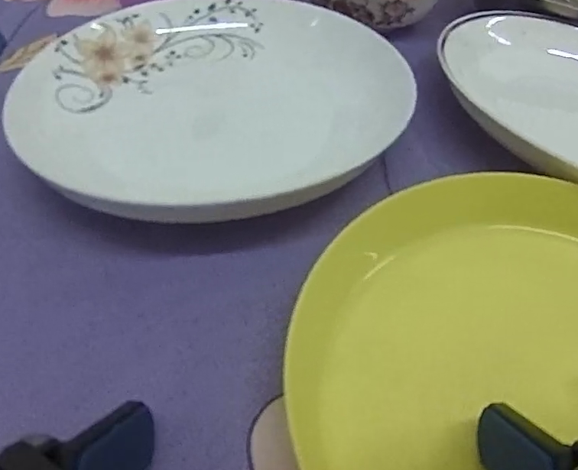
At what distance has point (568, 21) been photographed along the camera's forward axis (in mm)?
318

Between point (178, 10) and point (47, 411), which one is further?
point (178, 10)

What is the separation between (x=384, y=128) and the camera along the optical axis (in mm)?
224

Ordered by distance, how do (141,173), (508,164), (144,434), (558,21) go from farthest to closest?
(558,21) → (508,164) → (141,173) → (144,434)

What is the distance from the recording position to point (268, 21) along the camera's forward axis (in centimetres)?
30.1

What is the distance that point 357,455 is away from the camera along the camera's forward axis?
149 millimetres

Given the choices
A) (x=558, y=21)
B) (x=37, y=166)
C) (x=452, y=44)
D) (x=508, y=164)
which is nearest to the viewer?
(x=37, y=166)

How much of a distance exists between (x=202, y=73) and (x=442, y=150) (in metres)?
0.128

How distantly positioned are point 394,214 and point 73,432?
0.128 metres

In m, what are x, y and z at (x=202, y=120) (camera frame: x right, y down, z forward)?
(-0.040, -0.053, 0.260)

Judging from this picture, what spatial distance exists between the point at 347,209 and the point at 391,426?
0.308ft

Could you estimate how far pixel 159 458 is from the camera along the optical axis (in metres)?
0.148

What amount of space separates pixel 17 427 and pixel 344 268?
115 millimetres

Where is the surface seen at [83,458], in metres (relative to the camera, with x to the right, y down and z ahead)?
(-0.043, 0.045, 0.105)

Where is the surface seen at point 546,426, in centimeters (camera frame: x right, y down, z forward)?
(7.9, 5.9, 15.6)

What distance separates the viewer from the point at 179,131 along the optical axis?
25.3 cm

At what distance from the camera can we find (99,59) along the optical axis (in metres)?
0.279

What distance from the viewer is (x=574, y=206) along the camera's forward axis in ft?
0.691

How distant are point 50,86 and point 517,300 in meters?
0.227

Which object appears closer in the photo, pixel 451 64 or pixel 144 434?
pixel 144 434

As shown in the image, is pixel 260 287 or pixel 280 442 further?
pixel 260 287

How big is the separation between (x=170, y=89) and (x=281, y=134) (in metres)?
0.067

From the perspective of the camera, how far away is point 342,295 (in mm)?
182
